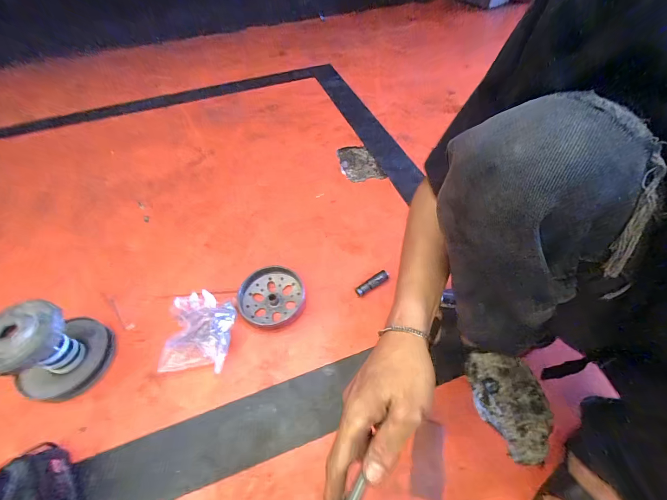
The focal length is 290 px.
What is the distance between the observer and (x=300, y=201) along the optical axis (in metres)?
0.808

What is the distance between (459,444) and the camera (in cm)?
46.7

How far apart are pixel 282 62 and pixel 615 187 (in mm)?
1691

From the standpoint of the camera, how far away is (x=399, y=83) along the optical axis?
1184 mm

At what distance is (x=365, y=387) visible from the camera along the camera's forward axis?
24.3 centimetres

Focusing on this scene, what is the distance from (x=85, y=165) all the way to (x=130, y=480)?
3.115ft

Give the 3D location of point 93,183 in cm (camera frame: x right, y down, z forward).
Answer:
(-73.3, -20.3, 89.9)

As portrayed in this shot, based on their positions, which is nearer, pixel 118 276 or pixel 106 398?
pixel 106 398

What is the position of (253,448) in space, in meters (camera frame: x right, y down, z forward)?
(-0.128, 0.318, 0.471)

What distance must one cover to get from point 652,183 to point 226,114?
122.7 cm

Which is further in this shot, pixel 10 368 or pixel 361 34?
pixel 361 34

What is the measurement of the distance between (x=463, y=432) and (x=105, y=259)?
2.803 ft

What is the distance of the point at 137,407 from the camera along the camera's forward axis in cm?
51.7

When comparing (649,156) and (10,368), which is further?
(10,368)

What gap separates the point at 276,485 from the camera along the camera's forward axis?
0.446 metres

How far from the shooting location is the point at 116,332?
601 mm

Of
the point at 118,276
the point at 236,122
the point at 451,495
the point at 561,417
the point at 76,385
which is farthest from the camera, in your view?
the point at 236,122

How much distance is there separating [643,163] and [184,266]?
0.745 metres

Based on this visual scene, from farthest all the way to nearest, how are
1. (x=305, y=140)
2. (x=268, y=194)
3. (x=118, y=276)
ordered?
(x=305, y=140) > (x=268, y=194) > (x=118, y=276)

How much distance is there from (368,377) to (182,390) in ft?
1.446

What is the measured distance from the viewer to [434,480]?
1.436 feet

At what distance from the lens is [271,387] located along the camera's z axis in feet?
1.722

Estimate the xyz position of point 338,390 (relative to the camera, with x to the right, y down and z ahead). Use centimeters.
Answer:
(0.9, 24.4, 51.1)
